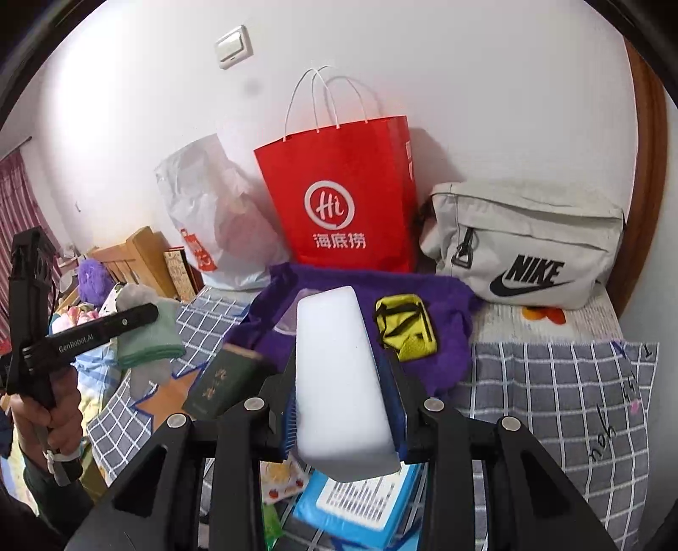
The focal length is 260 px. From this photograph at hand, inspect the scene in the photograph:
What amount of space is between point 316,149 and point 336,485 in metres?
0.406

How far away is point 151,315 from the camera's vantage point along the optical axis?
19.3 cm

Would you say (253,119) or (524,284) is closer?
(524,284)

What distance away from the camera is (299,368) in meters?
0.100

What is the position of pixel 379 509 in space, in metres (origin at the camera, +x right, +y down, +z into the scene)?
(0.029, 0.183, 0.157)

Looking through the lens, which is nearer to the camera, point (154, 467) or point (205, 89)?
point (154, 467)

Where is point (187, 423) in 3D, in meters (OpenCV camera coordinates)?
(-0.049, 0.042, 0.063)

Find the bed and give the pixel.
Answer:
(564, 382)

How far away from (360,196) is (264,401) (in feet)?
1.103

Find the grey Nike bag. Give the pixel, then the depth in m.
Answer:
(526,242), 0.294 m

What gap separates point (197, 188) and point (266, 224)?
0.161 metres

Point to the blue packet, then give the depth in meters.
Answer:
(360,509), 0.160 meters

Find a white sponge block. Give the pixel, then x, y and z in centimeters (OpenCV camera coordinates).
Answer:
[339,373], at (-0.2, 3.2, 9.5)

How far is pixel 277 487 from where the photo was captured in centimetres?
21.4

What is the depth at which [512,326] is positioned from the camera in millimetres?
328

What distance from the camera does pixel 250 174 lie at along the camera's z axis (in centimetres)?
53.5

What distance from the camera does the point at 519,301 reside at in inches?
13.37

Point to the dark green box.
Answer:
(225, 382)

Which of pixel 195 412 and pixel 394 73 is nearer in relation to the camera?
pixel 195 412

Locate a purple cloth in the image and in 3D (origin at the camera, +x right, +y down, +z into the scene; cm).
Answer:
[445, 322], at (13.9, 4.7, 33.7)

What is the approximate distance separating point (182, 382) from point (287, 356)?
0.208 meters

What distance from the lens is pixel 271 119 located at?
433mm

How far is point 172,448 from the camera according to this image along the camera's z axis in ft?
0.168
